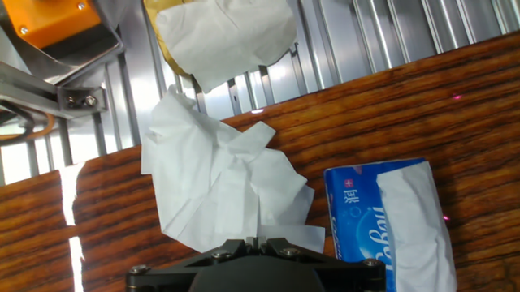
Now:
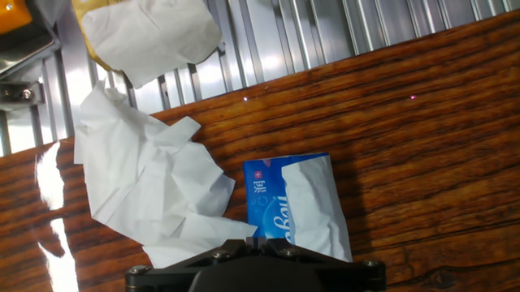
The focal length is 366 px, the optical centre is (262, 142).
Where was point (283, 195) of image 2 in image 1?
[380, 205]
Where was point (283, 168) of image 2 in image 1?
[379, 175]
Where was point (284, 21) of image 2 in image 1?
[360, 18]
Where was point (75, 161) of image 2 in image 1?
[143, 171]
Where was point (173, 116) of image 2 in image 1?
[245, 121]
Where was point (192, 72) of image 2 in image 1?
[263, 75]
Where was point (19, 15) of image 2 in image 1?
[89, 15]
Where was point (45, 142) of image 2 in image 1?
[108, 151]
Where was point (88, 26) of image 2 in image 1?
[163, 26]
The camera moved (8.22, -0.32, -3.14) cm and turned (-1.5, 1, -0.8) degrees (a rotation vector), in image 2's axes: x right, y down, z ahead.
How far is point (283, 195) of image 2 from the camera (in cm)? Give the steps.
In image 1: (380, 205)
Lens distortion: small
With the camera's turn undone = (380, 205) rotated by (1.5, -1, 0.8) degrees = (372, 196)
Parallax in x = 372 - 283 = 89 px
Pixels from centre = 372 - 262 = 110 px
Depth = (focal length * move right - pixels from centre * move ahead) / parallax = (366 * 8.22 - 110 * (-3.14)) / 89 = (3008.52 - (-345.4)) / 89 = 3353.92 / 89 = 37.7 cm
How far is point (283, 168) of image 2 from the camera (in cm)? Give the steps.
In image 1: (379, 175)
Lens distortion: small
With the camera's turn undone = (379, 175) rotated by (1.5, -1, 0.8) degrees = (371, 167)
Parallax in x = 371 - 283 = 88 px
Pixels from centre = 371 - 262 = 109 px
Depth = (focal length * move right - pixels from centre * move ahead) / parallax = (366 * 8.22 - 109 * (-3.14)) / 88 = (3008.52 - (-342.26)) / 88 = 3350.78 / 88 = 38.1 cm
